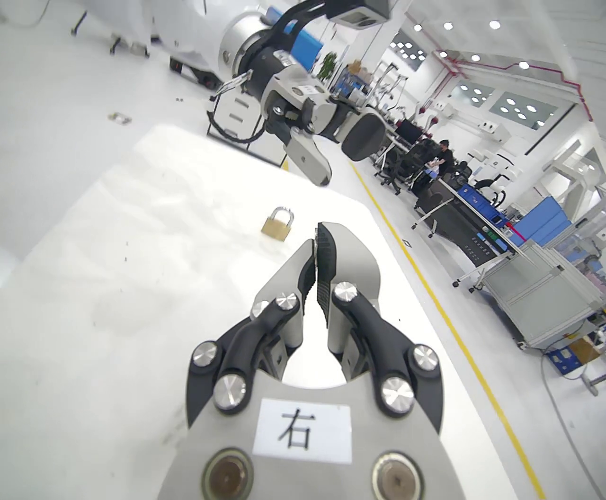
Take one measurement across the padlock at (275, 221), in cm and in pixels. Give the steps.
Actual size ≈ 4.3 cm
Edge pixels: (268, 217), (290, 229)
Size in the image = √((290 − 268)² + (229 − 217)²) = 25 px
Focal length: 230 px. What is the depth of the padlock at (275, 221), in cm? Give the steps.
Depth = focal length × actual size ÷ size in the image = 230 × 4.3 ÷ 25 = 39.6 cm
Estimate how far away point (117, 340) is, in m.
0.187
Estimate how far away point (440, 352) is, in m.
0.395
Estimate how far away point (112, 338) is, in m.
0.186
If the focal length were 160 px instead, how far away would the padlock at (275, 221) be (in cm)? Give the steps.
Depth = focal length × actual size ÷ size in the image = 160 × 4.3 ÷ 25 = 27.5 cm
